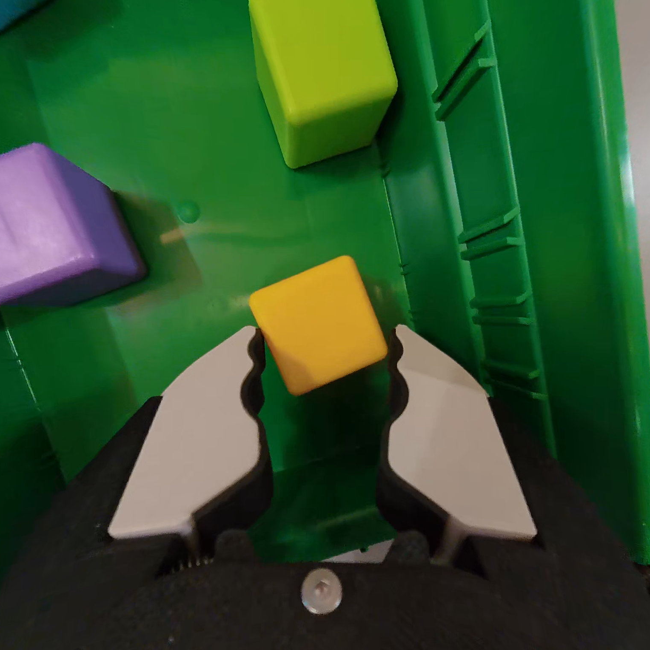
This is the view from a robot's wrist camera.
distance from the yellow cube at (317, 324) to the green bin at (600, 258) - 8.2 cm.
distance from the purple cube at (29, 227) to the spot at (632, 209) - 16.3 cm.
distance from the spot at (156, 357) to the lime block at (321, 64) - 13.4 cm.
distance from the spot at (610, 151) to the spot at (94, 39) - 19.4 cm.
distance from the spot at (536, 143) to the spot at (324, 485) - 14.2 cm.
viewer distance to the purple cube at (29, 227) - 11.4 cm.
